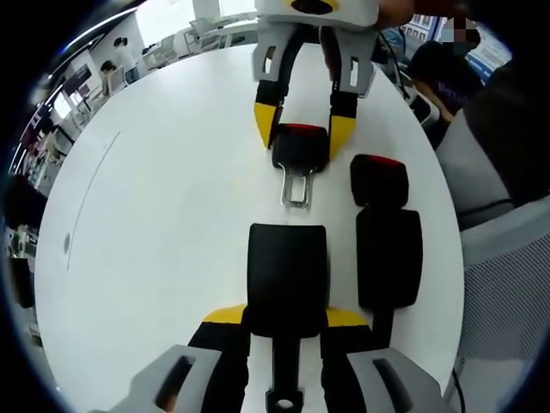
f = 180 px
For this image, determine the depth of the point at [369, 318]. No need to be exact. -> 5 inches.
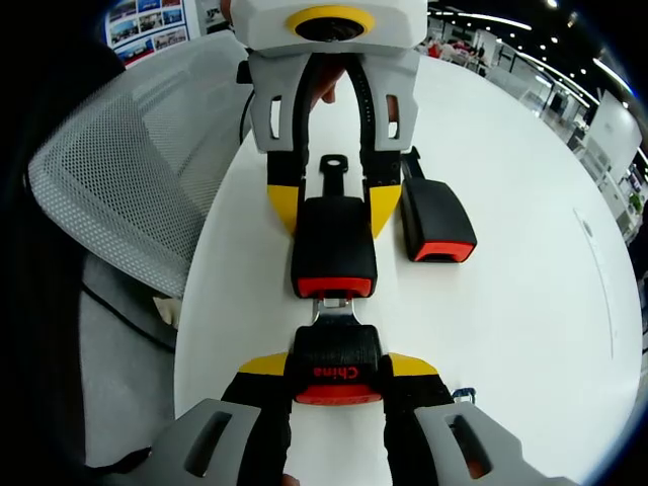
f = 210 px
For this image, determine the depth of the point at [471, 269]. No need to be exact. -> 6 inches.
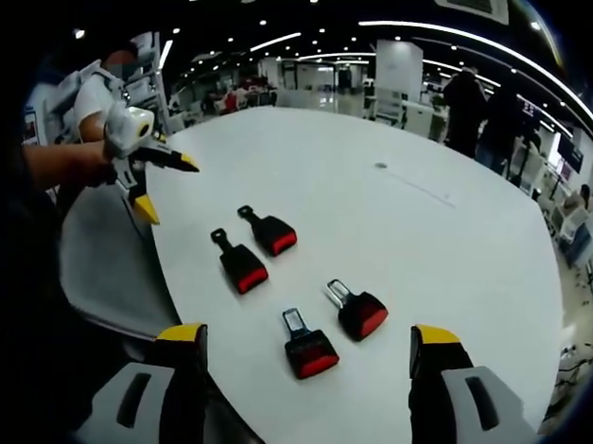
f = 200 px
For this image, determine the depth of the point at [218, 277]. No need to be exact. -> 12 inches.
